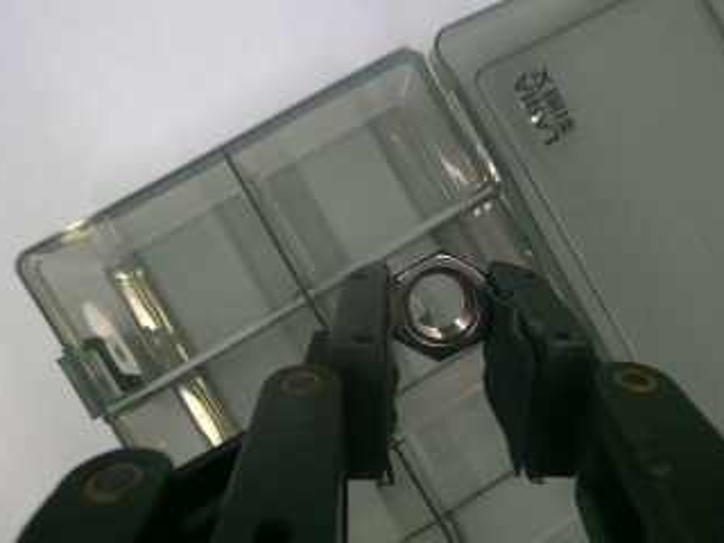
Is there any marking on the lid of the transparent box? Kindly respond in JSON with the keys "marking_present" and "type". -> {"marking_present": true, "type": "lettering"}
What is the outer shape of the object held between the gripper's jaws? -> The object has a hexagonal outer shape.
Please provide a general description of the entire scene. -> A dark two-jawed gripper holds a shiny metal nut above a transparent plastic box divided into compartments. The box lies open, with its lid extending to the right, on a plain, pale surface.
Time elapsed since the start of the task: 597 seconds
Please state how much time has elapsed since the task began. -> 597 seconds
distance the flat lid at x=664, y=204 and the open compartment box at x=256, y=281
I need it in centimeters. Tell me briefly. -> Straight line: 15.0 cm.
